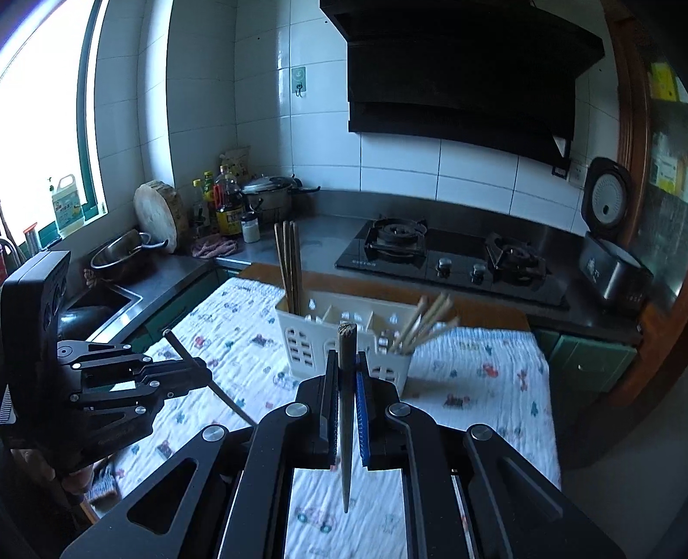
the spot at pixel x=227, y=251 observed depth ... 87 cm
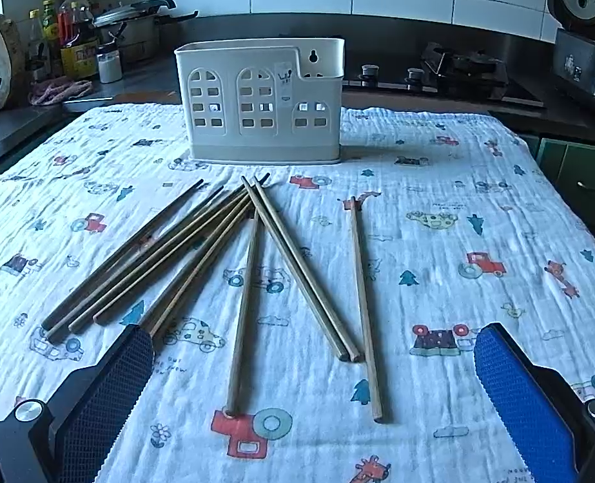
the spot at pixel x=350, y=10 observed depth ... 109 cm
